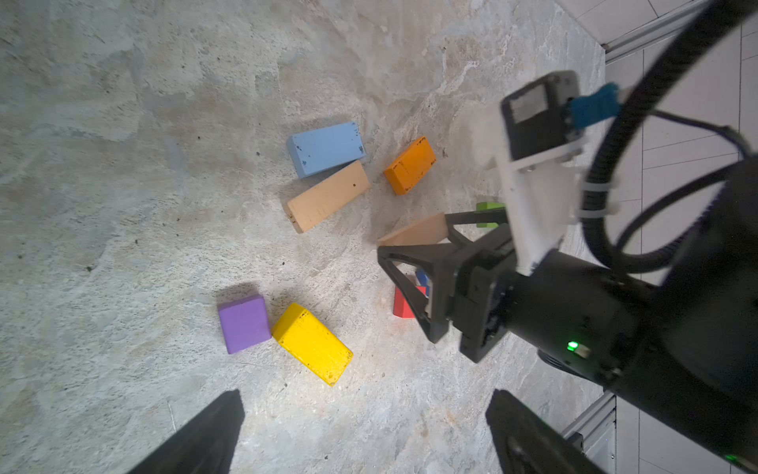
- For alignment with the yellow brick at [304, 336], is a left correction of the hand required?
= Yes
- For a straight-on approach to the orange brick at [404, 173], what lateral and vertical repositioning does the gripper need first in mm? Roughly is fine.
= right 41, up 36
- Compute the distance along the gripper's forward axis from the finger tips to the purple cube at [243, 315]. [mm] Roughly is fine. Just the number.
= 84
- need to line up on the light-blue brick at [322, 149], how much each way
[mm] Roughly is fine.
= left 32, up 62
- Align with the purple cube at [243, 315]: left or right?
= left
- Please find the distance between the red cube at [401, 311] and the gripper's fingertips. [mm] Roughly is fine. Just the number.
= 172
